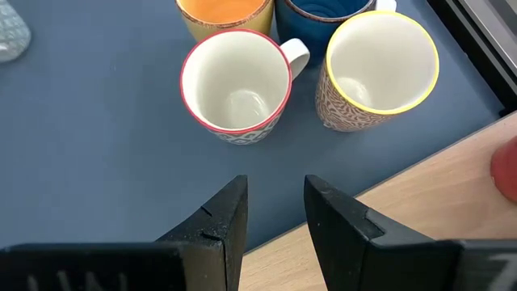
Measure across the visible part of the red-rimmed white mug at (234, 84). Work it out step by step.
True size ≈ 8.7 cm
Opposite edges: (211, 132), (260, 32)
Apparent size = √((260 - 211)² + (132 - 32)²) = 111 px
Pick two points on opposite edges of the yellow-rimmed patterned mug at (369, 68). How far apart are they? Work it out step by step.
True size ≈ 8.1 cm
Opposite edges: (342, 24), (398, 114)
Apparent size = √((398 - 342)² + (114 - 24)²) = 106 px
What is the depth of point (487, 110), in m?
0.30
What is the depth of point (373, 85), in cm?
27.7
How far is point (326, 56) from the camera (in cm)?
19.8
